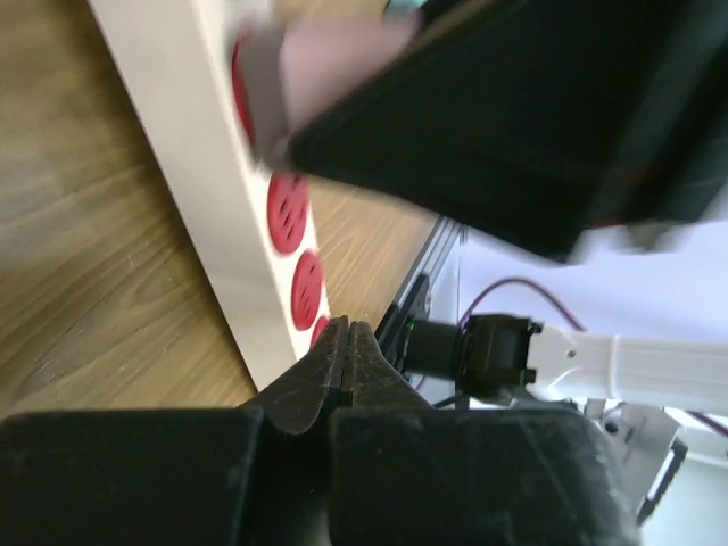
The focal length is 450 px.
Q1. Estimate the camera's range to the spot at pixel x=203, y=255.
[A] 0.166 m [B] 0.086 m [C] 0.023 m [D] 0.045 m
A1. [A] 0.166 m

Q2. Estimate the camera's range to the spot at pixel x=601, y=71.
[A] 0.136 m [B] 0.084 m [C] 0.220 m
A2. [B] 0.084 m

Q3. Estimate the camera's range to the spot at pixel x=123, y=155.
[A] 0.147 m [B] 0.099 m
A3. [A] 0.147 m

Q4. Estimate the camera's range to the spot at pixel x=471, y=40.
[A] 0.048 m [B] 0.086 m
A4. [B] 0.086 m

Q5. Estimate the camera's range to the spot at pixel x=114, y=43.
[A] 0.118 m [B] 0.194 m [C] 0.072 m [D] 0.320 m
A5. [A] 0.118 m

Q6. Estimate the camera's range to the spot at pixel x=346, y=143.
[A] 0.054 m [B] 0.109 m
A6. [B] 0.109 m

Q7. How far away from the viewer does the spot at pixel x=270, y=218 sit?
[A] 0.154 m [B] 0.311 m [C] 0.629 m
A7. [A] 0.154 m

